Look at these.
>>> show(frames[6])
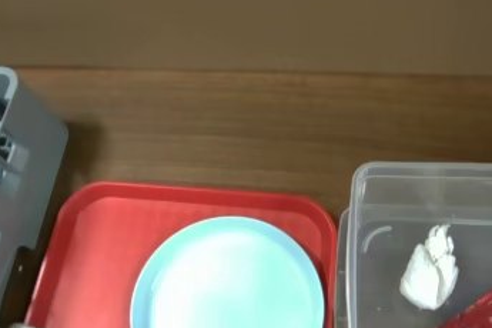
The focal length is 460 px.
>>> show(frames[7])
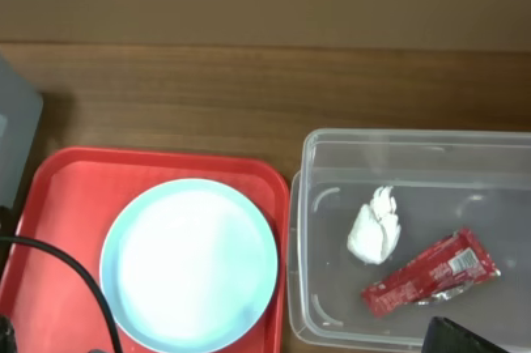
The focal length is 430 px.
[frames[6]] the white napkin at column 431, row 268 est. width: 0.043 m.
